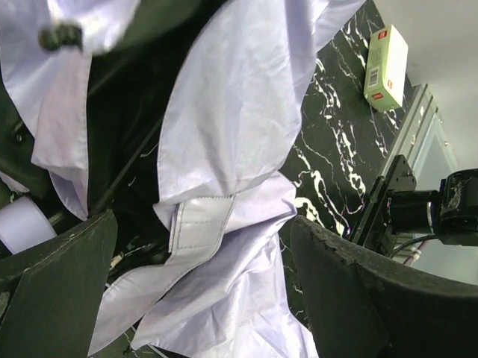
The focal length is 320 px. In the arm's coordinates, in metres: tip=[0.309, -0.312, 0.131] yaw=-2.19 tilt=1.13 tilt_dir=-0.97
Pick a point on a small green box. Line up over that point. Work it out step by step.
Small green box: at (386, 68)
Spot straight below the gripper: (200, 220)
Offset right in the picture ≈ 0.371 m
Offset up in the picture ≈ 0.217 m
Picture right, in the arm's axes = (cos(yaw), sin(yaw)) = (cos(-2.19), sin(-2.19)) = (-0.580, -0.814)
Picture up, in the arm's axes = (-sin(yaw), cos(yaw)) = (0.814, -0.580)
Move = offset right * picture right + offset up * picture up = 0.371 * (-0.580, -0.814) + 0.217 * (0.814, -0.580) = (-0.039, -0.428) m
New position = tip + move = (0.309, -0.312) + (-0.039, -0.428) = (0.270, -0.740) m
Distance to move = sqrt((-0.039)^2 + (-0.428)^2) = 0.430 m
Lined up to begin with (within 0.02 m)? 0.430 >= 0.02, so no
